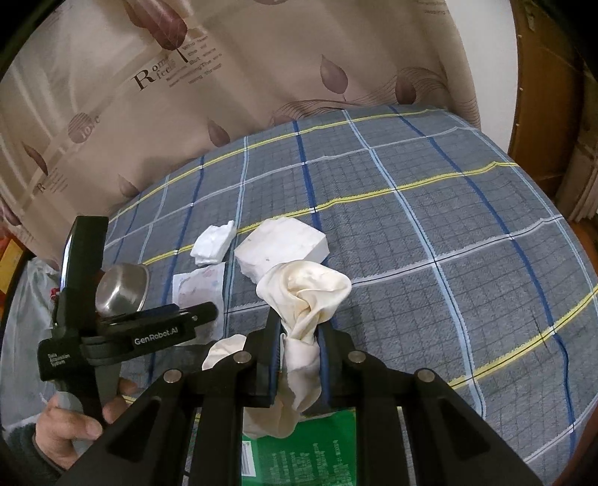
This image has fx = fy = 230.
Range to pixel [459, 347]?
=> I'd estimate 13.5 cm.
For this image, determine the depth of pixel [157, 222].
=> It's about 38.4 cm away.
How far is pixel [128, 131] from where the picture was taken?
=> I'd estimate 35.6 cm.
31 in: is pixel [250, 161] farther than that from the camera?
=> no
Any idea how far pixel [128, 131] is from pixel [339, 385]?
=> roughly 58.2 cm
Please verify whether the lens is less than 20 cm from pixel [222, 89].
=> no
